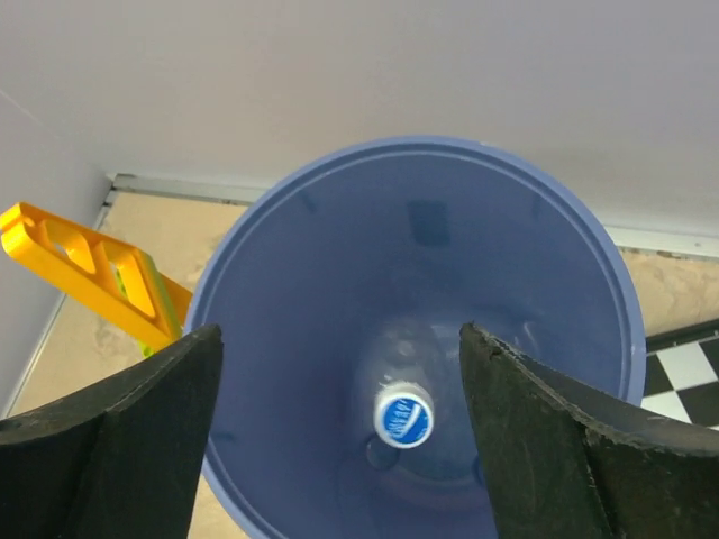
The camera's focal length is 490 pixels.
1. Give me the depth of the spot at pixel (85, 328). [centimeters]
66.7 centimeters
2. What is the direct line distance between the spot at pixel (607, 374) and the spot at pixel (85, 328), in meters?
0.662 meters
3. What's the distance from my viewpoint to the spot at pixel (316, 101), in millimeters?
476 millimeters
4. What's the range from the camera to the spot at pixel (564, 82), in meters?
0.374 meters
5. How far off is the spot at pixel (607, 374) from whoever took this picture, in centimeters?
24.0 centimeters
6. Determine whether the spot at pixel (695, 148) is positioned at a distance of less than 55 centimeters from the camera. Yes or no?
Yes
